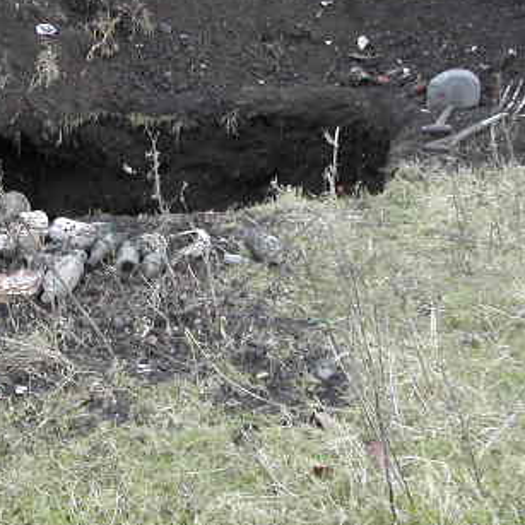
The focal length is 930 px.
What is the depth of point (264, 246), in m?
4.176
